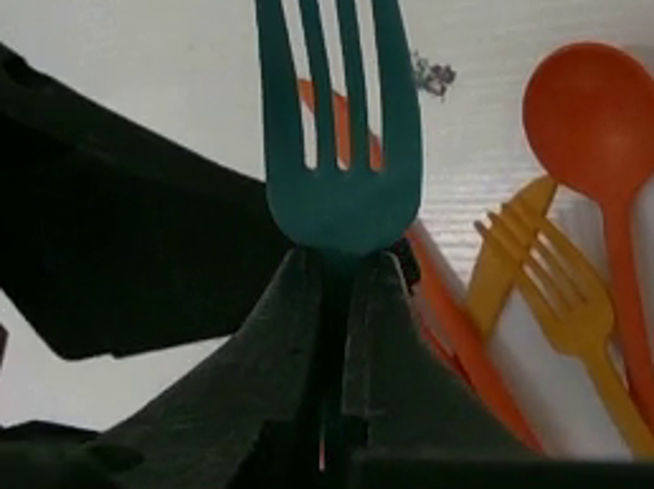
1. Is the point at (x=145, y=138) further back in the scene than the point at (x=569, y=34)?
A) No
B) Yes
A) No
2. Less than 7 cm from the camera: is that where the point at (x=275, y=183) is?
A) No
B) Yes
A) No
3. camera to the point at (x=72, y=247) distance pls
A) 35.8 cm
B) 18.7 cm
B) 18.7 cm
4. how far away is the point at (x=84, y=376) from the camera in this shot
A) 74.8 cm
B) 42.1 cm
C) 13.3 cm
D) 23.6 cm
B) 42.1 cm
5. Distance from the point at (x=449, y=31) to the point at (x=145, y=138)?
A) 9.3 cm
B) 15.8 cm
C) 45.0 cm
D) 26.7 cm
B) 15.8 cm
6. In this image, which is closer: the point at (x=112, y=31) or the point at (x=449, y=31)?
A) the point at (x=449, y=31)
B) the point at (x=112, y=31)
A) the point at (x=449, y=31)
